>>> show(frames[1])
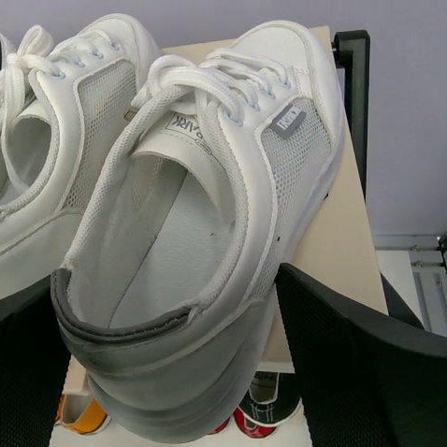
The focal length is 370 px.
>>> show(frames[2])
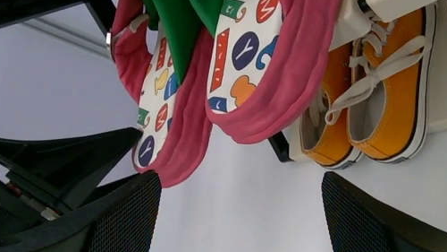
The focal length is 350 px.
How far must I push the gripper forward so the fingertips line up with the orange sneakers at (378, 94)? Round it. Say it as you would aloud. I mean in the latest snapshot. nineteen centimetres
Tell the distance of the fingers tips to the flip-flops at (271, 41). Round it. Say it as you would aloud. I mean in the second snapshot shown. nine centimetres
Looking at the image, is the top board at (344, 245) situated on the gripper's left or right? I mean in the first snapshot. right
